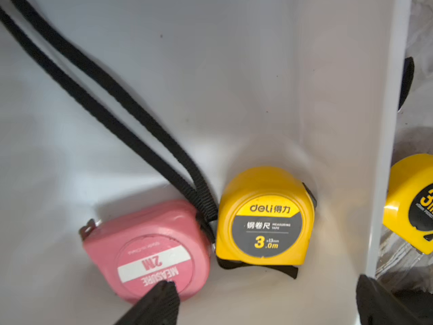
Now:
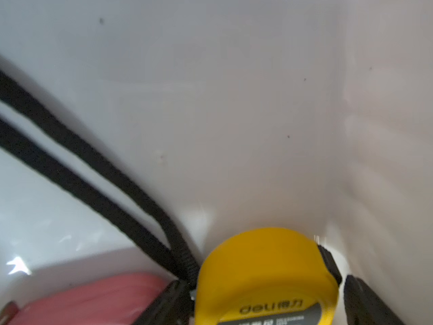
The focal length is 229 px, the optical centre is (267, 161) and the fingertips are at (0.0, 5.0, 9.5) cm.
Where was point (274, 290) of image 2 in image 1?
[273, 196]
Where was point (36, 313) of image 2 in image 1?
[107, 226]
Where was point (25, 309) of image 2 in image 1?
[99, 226]
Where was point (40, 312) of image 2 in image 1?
[110, 225]
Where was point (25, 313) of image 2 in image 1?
[99, 228]
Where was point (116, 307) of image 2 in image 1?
[163, 216]
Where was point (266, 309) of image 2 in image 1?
[266, 210]
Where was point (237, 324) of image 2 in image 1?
[247, 221]
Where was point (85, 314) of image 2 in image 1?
[141, 222]
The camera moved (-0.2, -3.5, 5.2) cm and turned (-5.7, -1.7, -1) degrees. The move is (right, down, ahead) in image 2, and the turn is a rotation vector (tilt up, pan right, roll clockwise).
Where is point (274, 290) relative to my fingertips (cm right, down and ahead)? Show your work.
Same point in image 1: (273, 196)
Lens distortion: small
Without the rotation = (273, 196) rotated by (5.7, 1.7, 1) degrees = (279, 173)
Shift in y = 173 - 290 = -117 px
Pixels from centre = 173 - 161 = 12 px
Depth = (focal length · move down - pixels from centre · move ahead) / shift = (229 · (-3.5) - 12 · 5.2) / (-117) = (-801.5 - 62.4) / (-117) = -863.9 / (-117) = 7.4 cm
Right of the camera ≈ 0.2 cm
Down from the camera ≈ 3.9 cm
Offset = (right, down, depth) - fingertips = (0.2, 3.9, 7.4) - (0.0, 5.0, 9.5) = (0.2, -1.1, -2.1) cm
If I closed now, would that point be between the fingertips? no
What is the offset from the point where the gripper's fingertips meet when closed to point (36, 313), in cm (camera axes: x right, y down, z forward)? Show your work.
Same point in image 1: (107, 226)
Lens distortion: small
Without the rotation = (107, 226) rotated by (5.7, 1.7, 1) degrees = (119, 198)
Shift in y = 198 - 313 = -115 px
Pixels from centre = 198 - 161 = 37 px
Depth = (focal length · move down - pixels from centre · move ahead) / shift = (229 · (-3.5) - 37 · 5.2) / (-115) = (-801.5 - 192.4) / (-115) = -993.9 / (-115) = 8.6 cm
Right of the camera ≈ -8.8 cm
Down from the camera ≈ 5.4 cm
Offset = (right, down, depth) - fingertips = (-8.8, 5.4, 8.6) - (0.0, 5.0, 9.5) = (-8.8, 0.4, -0.9) cm
If I closed now, would that point be between the fingertips? no
